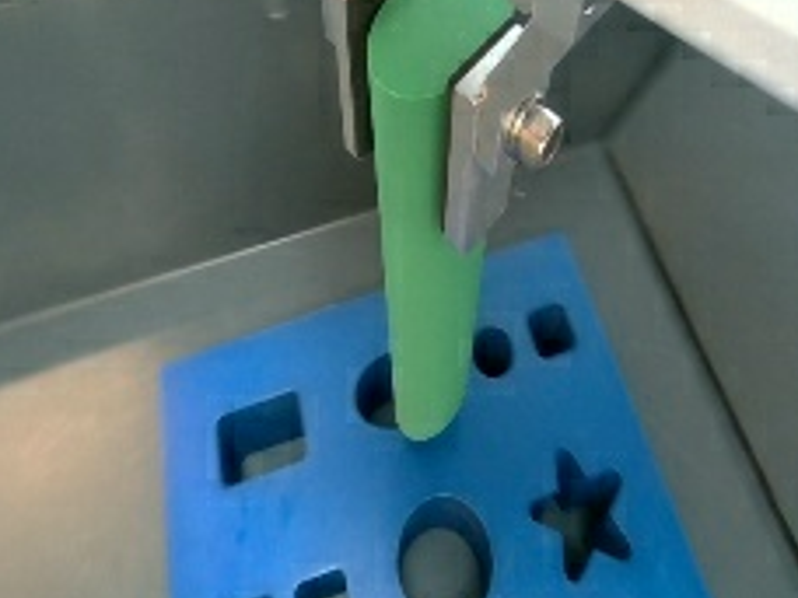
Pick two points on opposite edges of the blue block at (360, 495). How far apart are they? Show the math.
True size ~ 23.5 cm
Edge pixels: (170, 504), (663, 483)
Size in pixels = sqrt((663 - 170)**2 + (504 - 483)**2) = 493 px
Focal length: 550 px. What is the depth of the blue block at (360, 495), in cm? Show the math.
Depth = focal length * true size / size in pixels = 550 * 23.5 / 493 = 26.2 cm
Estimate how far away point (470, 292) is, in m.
0.176
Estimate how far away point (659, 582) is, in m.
0.240
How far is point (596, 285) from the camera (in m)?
0.359
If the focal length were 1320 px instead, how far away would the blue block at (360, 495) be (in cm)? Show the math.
Depth = focal length * true size / size in pixels = 1320 * 23.5 / 493 = 62.9 cm
